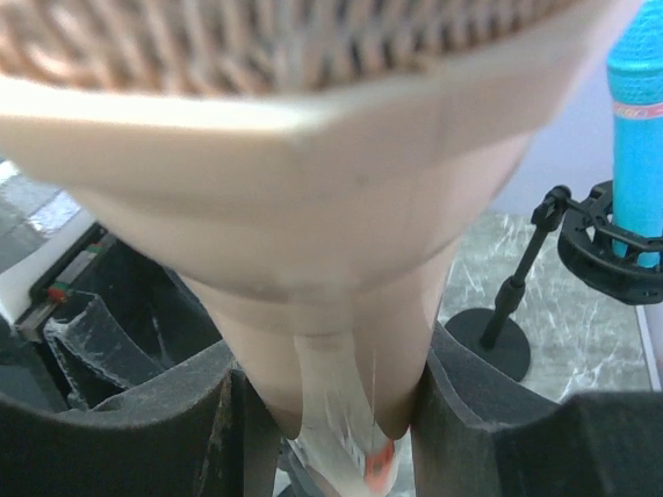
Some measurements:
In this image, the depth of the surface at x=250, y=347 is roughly 7.7 cm.
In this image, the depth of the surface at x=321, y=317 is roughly 6.5 cm.
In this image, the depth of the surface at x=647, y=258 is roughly 32.4 cm.
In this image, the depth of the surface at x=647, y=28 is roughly 25.3 cm.
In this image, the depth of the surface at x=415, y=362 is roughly 9.0 cm.
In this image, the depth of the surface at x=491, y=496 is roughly 5.3 cm.
